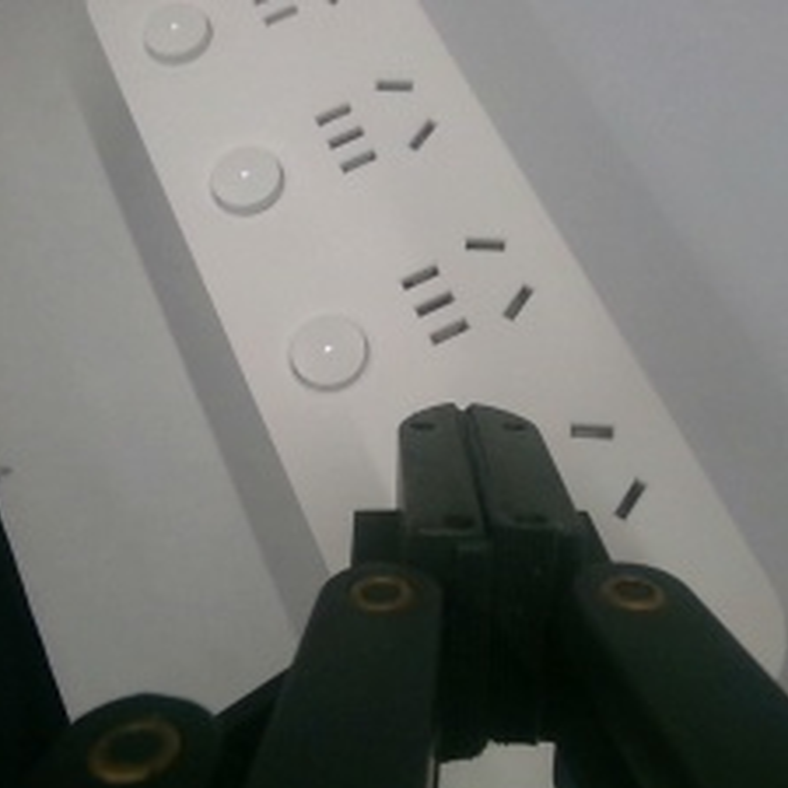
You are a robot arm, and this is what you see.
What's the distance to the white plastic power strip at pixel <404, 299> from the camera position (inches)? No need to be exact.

Close to 6 in.

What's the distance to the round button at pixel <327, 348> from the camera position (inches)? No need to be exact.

Close to 6 in.

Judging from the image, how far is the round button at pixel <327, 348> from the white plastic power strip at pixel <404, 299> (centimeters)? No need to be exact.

About 2 cm apart.

